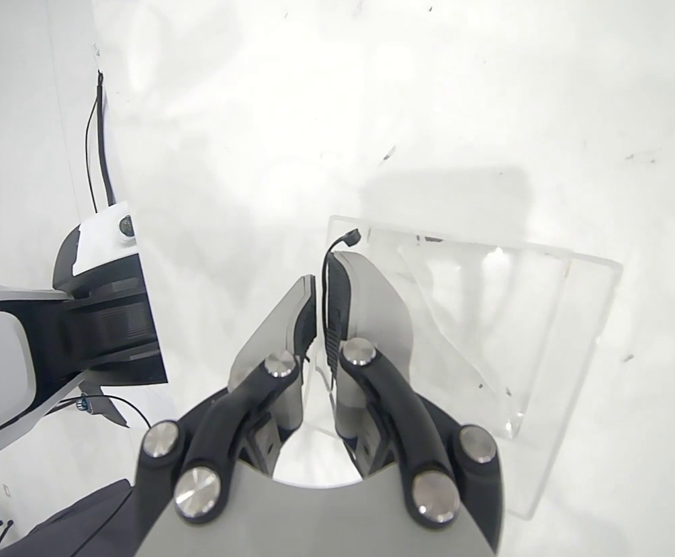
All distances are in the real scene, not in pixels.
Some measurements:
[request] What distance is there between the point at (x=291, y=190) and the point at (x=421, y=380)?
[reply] The distance separating the point at (x=291, y=190) and the point at (x=421, y=380) is roughly 11.9 cm.
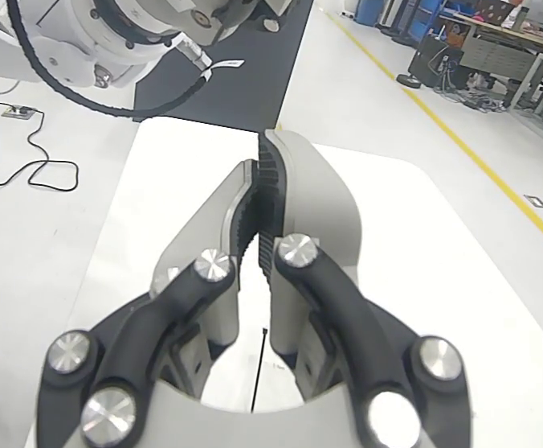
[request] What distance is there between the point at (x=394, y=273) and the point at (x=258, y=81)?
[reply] The distance separating the point at (x=394, y=273) and the point at (x=258, y=81) is roughly 144.1 cm.
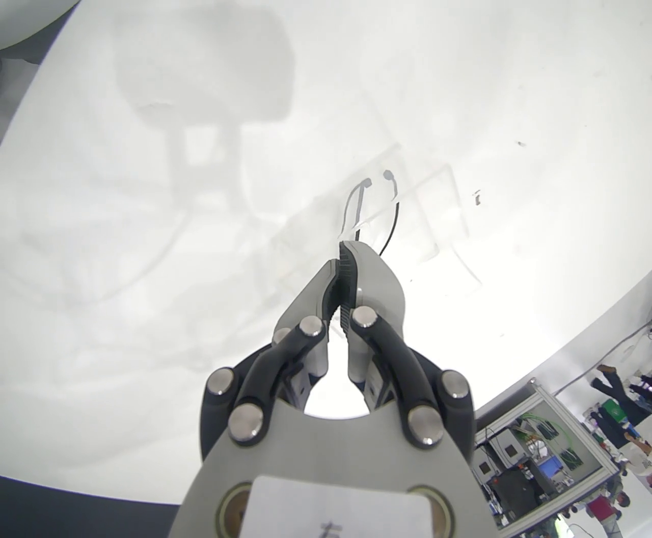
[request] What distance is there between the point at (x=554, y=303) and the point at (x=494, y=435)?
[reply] The distance separating the point at (x=554, y=303) and the point at (x=494, y=435) is roughly 302.4 cm.
